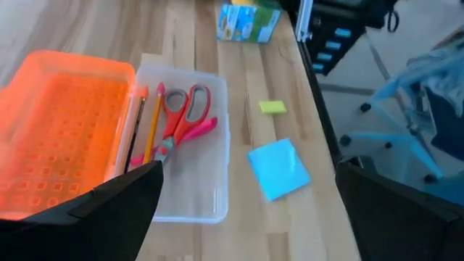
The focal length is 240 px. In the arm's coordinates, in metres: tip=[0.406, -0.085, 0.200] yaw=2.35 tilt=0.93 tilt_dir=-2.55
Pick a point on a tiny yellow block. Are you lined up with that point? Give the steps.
Tiny yellow block: pixel (271, 106)
Spot straight below the gripper: (200, 239)
Gap right in the picture ≈ 0.105 m
Gap up in the picture ≈ 0.214 m
Picture right, in the arm's axes = (cos(yaw), sin(yaw)) = (cos(2.35), sin(2.35)) = (-0.703, 0.711)
Picture up, in the arm's axes = (-sin(yaw), cos(yaw)) = (-0.711, -0.703)
Move = gap right × picture right + gap up × picture up = 0.105 × (-0.703, 0.711) + 0.214 × (-0.711, -0.703) = (-0.226, -0.076) m
Goal = tip + move = (0.406, -0.085) + (-0.226, -0.076) = (0.180, -0.161) m
Distance to move = √((-0.226)² + (-0.076)²) = 0.238 m
Lined up (within 0.02 m)? 0.238 ≥ 0.02, so no
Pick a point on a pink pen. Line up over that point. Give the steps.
Pink pen: pixel (208, 124)
Spot straight below the gripper: (200, 239)
Gap right in the picture ≈ -0.003 m
Gap up in the picture ≈ 0.152 m
Picture right, in the arm's axes = (cos(yaw), sin(yaw)) = (cos(2.35), sin(2.35)) = (-0.703, 0.711)
Picture up, in the arm's axes = (-sin(yaw), cos(yaw)) = (-0.711, -0.703)
Move = gap right × picture right + gap up × picture up = -0.003 × (-0.703, 0.711) + 0.152 × (-0.711, -0.703) = (-0.106, -0.109) m
Goal = tip + move = (0.406, -0.085) + (-0.106, -0.109) = (0.300, -0.194) m
Distance to move = √((-0.106)² + (-0.109)²) = 0.152 m
Lined up to begin with (within 0.02 m)? 0.152 ≥ 0.02, so no
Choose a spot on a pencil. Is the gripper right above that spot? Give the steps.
Pencil: pixel (160, 90)
Spot straight below the gripper: (200, 239)
Gap right in the picture ≈ -0.079 m
Gap up in the picture ≈ 0.202 m
Picture right, in the arm's axes = (cos(yaw), sin(yaw)) = (cos(2.35), sin(2.35)) = (-0.703, 0.711)
Picture up, in the arm's axes = (-sin(yaw), cos(yaw)) = (-0.711, -0.703)
Move = gap right × picture right + gap up × picture up = -0.079 × (-0.703, 0.711) + 0.202 × (-0.711, -0.703) = (-0.088, -0.198) m
Goal = tip + move = (0.406, -0.085) + (-0.088, -0.198) = (0.318, -0.283) m
Distance to move = √((-0.088)² + (-0.198)²) = 0.217 m
Lined up (within 0.02 m)? 0.217 ≥ 0.02, so no
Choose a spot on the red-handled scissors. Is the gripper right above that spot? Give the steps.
Red-handled scissors: pixel (185, 106)
Spot straight below the gripper: (200, 239)
Gap right in the picture ≈ -0.038 m
Gap up in the picture ≈ 0.174 m
Picture right, in the arm's axes = (cos(yaw), sin(yaw)) = (cos(2.35), sin(2.35)) = (-0.703, 0.711)
Picture up, in the arm's axes = (-sin(yaw), cos(yaw)) = (-0.711, -0.703)
Move = gap right × picture right + gap up × picture up = -0.038 × (-0.703, 0.711) + 0.174 × (-0.711, -0.703) = (-0.097, -0.149) m
Goal = tip + move = (0.406, -0.085) + (-0.097, -0.149) = (0.309, -0.234) m
Distance to move = √((-0.097)² + (-0.149)²) = 0.178 m
Lined up (within 0.02 m)? 0.178 ≥ 0.02, so no
